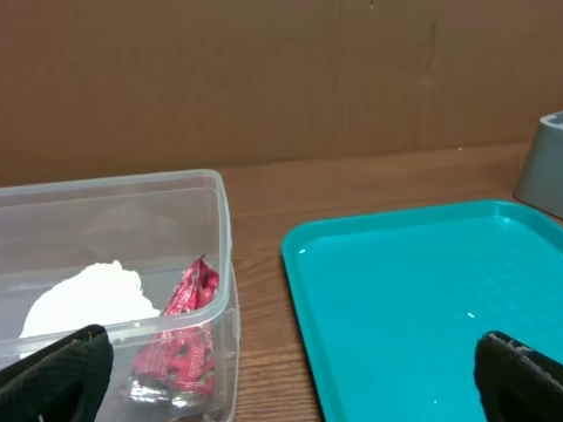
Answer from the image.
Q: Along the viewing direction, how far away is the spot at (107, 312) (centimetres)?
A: 28.5
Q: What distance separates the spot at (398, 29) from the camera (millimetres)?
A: 541
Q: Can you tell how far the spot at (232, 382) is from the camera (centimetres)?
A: 26.7
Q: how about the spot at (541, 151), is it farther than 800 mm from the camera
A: No.
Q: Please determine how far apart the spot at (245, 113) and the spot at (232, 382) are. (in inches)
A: 16.1
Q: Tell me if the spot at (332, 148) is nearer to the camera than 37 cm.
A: No.
